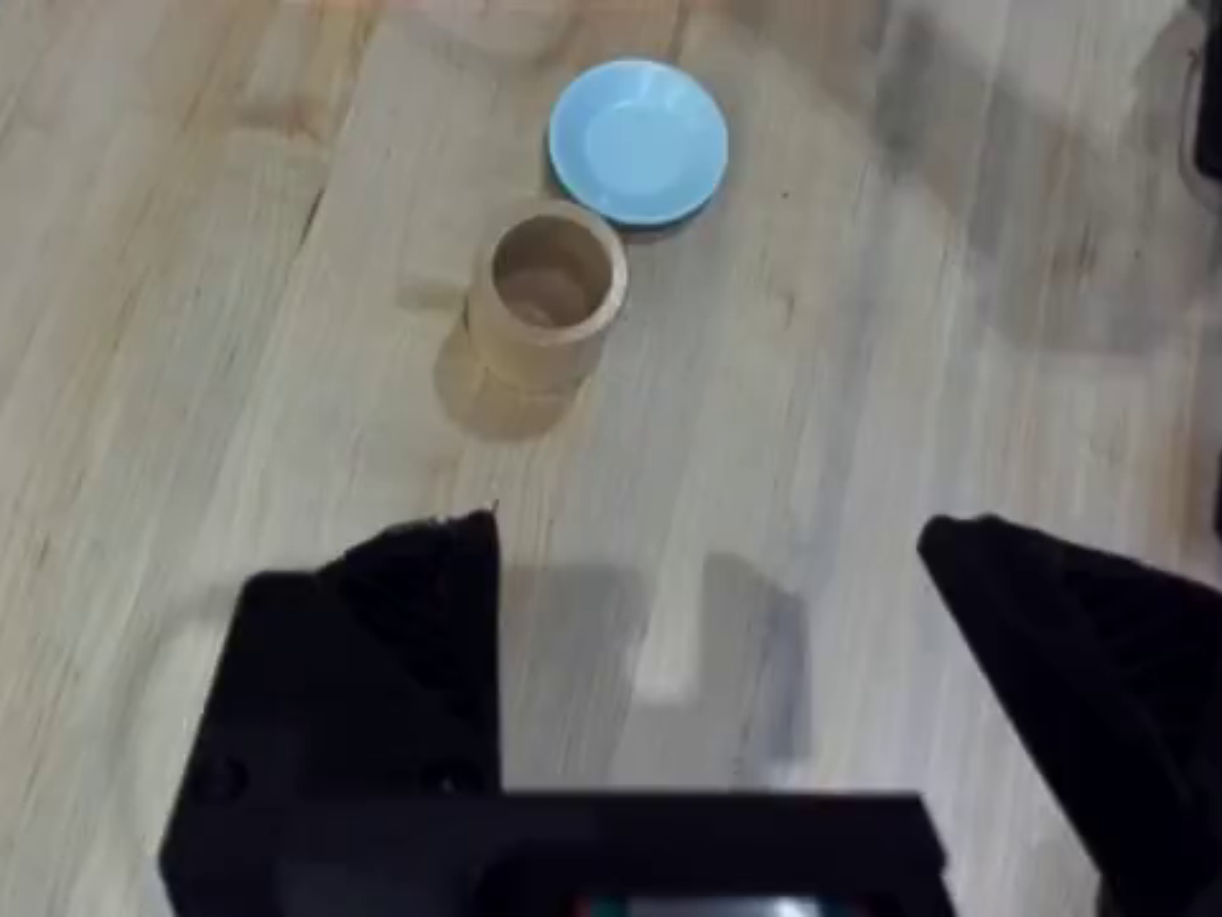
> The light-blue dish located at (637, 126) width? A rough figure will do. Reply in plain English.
The span of the light-blue dish located at (637, 126) from edge to edge is 8 centimetres.
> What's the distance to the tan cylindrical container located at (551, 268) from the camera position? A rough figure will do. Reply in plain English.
The depth of the tan cylindrical container located at (551, 268) is 38 centimetres.
